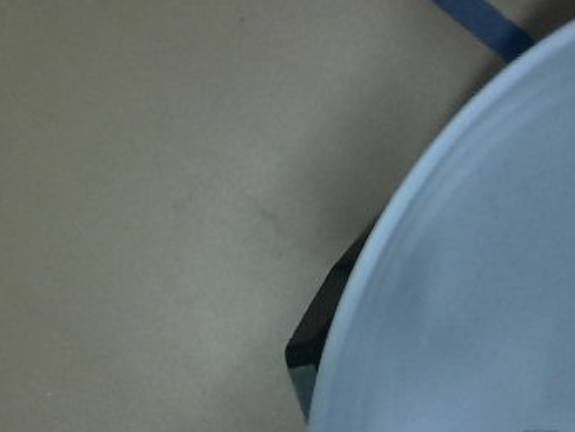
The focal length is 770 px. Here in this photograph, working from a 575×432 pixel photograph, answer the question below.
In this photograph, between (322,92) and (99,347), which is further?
(99,347)

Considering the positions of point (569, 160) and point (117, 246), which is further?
point (117, 246)

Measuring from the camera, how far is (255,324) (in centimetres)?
26.4

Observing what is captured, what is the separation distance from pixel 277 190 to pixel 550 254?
0.090 meters

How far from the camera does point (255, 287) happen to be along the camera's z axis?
10.31 inches

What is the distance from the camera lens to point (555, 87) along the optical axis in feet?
0.570

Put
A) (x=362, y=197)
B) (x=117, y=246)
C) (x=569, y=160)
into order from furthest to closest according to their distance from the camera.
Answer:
1. (x=117, y=246)
2. (x=362, y=197)
3. (x=569, y=160)

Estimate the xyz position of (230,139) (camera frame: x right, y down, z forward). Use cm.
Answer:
(-1.9, -2.5, 25.4)

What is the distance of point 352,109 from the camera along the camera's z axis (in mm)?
244

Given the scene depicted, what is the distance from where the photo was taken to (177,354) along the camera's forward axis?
0.894 feet

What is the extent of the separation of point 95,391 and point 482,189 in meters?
0.165

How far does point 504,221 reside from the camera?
19.4 cm

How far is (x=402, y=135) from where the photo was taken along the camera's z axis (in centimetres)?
24.3

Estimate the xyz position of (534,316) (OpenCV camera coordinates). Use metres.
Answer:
(0.063, 0.026, 0.204)

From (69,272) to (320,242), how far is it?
9.2 centimetres

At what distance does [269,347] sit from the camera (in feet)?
0.869

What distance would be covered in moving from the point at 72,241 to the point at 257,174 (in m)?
0.073

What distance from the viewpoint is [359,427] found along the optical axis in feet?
0.623

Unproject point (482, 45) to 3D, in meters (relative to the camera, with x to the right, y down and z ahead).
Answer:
(0.058, -0.051, 0.233)

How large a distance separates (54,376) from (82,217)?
0.203 ft

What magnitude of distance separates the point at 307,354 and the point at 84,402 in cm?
14.4

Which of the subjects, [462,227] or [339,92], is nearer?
[462,227]

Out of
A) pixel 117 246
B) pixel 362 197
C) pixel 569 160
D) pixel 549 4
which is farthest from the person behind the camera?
pixel 117 246
